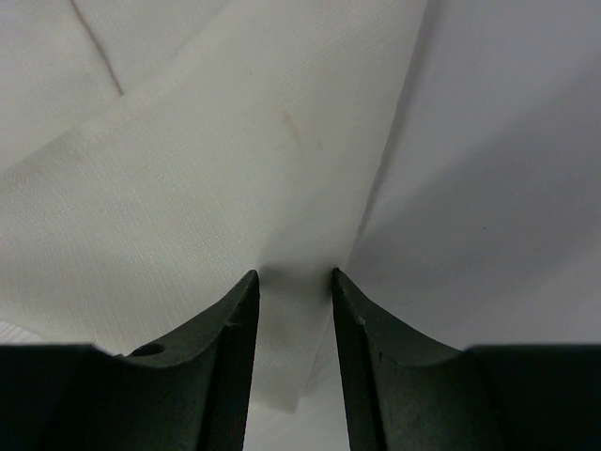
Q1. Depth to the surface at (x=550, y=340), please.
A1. about 0.141 m

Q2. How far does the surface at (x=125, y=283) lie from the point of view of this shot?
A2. about 0.167 m

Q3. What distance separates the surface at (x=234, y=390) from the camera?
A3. about 0.089 m

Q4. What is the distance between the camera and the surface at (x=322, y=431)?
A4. about 0.167 m

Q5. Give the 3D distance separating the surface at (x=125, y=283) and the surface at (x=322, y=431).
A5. about 0.113 m

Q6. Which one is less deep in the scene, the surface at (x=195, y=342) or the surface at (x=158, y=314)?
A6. the surface at (x=195, y=342)

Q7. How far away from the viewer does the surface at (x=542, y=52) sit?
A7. about 0.121 m

